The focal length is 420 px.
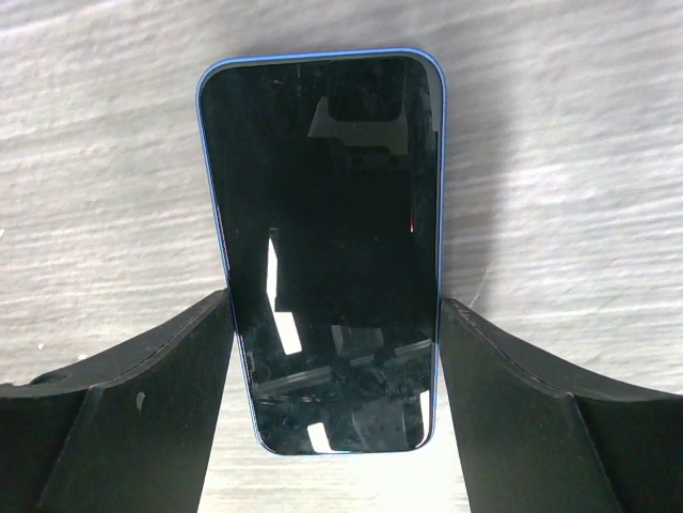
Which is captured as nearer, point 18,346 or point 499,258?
point 499,258

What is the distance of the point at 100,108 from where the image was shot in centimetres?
14.2

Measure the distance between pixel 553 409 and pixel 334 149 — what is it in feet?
0.288

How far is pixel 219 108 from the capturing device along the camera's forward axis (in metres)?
0.122

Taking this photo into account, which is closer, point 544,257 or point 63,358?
point 544,257

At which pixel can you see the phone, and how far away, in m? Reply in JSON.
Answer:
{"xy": [320, 213], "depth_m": 0.130}

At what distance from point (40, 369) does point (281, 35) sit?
19.4cm

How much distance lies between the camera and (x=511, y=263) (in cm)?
14.0

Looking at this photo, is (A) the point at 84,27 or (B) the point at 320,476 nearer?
(A) the point at 84,27

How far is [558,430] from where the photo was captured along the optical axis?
0.217 feet

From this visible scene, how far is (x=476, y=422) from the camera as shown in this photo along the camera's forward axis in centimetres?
10.5

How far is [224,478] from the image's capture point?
213 millimetres

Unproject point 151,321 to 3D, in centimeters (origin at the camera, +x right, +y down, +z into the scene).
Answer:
(-8.2, 2.8, 17.7)

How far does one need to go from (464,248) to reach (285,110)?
2.86 inches

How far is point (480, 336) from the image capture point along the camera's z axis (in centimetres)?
10.4

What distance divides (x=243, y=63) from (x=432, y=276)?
0.281 ft

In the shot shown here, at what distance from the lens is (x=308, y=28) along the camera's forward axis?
4.76 inches

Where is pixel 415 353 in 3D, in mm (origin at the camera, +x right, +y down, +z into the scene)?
(25, 34, 145)
